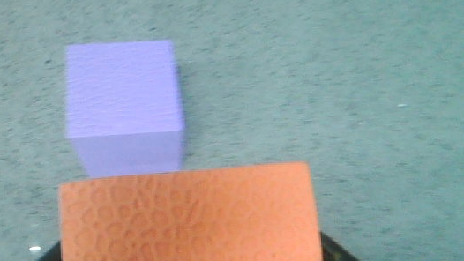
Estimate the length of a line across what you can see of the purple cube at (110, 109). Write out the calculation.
Physical size ≈ 6.0 cm
Opposite edges: (67, 112), (180, 106)
Apparent size = sqrt((180 - 67)^2 + (112 - 106)^2) = 113 px
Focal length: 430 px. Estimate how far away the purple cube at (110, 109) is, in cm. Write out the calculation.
Depth = focal length * physical size / apparent size = 430 * 6.0 / 113 = 22.8 cm
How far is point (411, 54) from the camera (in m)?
0.329
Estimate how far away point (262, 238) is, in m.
0.096
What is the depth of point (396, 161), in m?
0.293
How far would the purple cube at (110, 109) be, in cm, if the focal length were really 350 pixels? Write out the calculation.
Depth = focal length * physical size / apparent size = 350 * 6.0 / 113 = 18.6 cm
